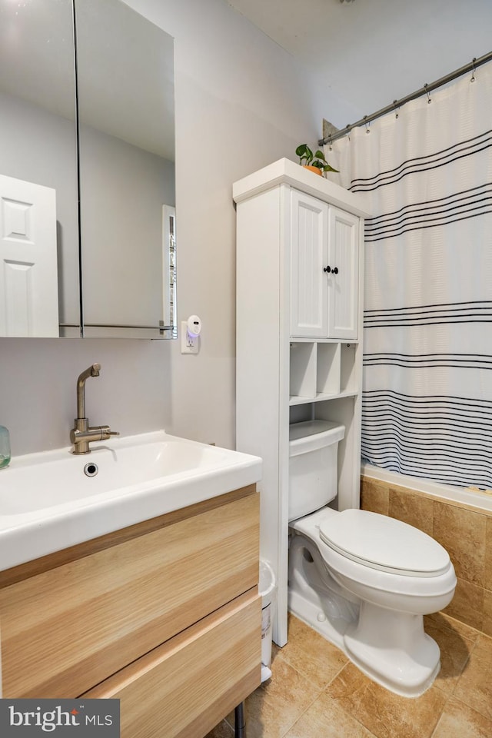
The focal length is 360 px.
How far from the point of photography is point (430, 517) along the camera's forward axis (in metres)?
1.54

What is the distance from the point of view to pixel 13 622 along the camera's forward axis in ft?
1.80

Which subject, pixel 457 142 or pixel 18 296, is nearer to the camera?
pixel 18 296

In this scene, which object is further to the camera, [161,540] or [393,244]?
[393,244]

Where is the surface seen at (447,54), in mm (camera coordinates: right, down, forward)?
(946, -1472, 1710)

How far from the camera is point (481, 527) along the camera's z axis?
1.41m

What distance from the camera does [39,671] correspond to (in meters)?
0.58

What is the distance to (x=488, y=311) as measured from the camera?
1415 mm

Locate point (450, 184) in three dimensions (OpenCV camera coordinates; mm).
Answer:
(839, -760, 1499)

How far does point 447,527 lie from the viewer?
4.91 ft

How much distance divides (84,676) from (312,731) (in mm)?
826

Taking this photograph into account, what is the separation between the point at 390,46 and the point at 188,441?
1.99 meters

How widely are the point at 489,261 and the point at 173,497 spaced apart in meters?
1.44

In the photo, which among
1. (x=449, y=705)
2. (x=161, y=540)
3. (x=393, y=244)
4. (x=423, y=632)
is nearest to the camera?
(x=161, y=540)

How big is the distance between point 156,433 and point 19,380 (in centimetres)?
46

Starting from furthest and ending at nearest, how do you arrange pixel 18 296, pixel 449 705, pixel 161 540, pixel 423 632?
pixel 423 632 > pixel 449 705 > pixel 18 296 > pixel 161 540

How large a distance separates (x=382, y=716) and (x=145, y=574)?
3.17 ft

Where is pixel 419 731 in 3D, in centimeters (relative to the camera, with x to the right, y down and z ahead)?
(50, 105, 105)

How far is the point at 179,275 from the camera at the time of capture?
1.33 metres

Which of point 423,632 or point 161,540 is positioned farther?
point 423,632

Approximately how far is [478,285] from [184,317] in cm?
116

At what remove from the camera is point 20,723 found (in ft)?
1.92

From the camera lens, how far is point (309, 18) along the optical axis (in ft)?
5.11
